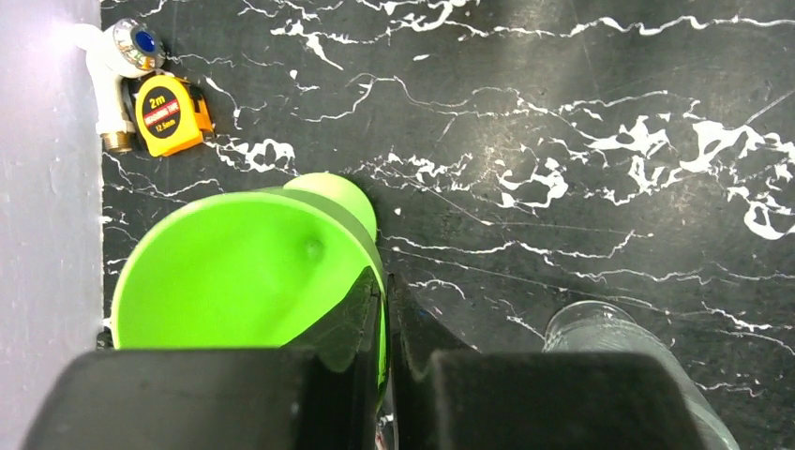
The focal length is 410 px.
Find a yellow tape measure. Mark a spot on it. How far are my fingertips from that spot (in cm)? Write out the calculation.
Where the fingertips would meet: pixel (383, 277), depth ≈ 14.9 cm
Yellow tape measure: pixel (172, 116), depth ≈ 31.1 cm
Forward = object depth - fingertip depth = 31.1 - 14.9 = 16.2 cm
Right of the fingertips ≈ -16.6 cm
Down from the fingertips ≈ -10.5 cm
Distance = sqrt(forward^2 + right^2 + down^2) = sqrt(16.2^2 + (-16.6)^2 + (-10.5)^2) = 25.5 cm
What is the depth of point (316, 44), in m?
0.285
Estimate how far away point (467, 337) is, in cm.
28.2
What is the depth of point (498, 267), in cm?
26.8
